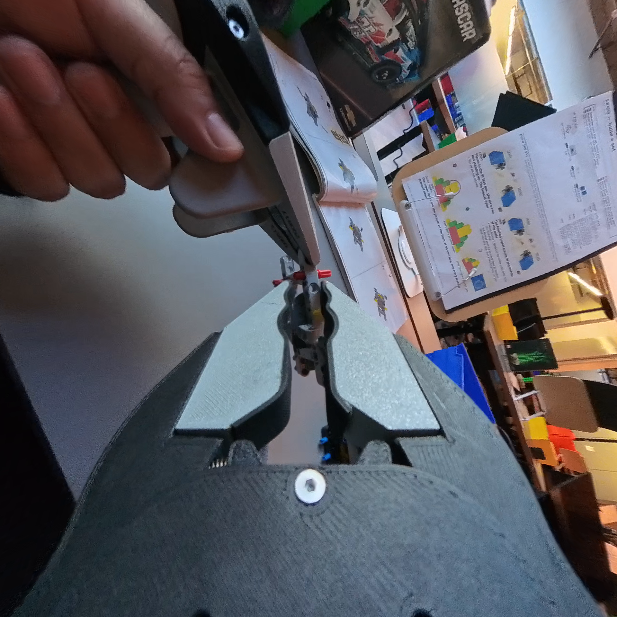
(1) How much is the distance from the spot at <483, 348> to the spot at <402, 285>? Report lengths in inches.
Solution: Best guess: 58.6 inches.
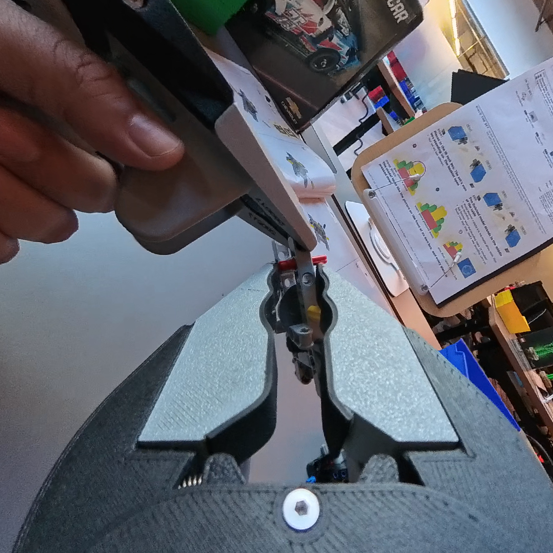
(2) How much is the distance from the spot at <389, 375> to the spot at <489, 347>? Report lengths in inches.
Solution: Best guess: 79.1 inches.
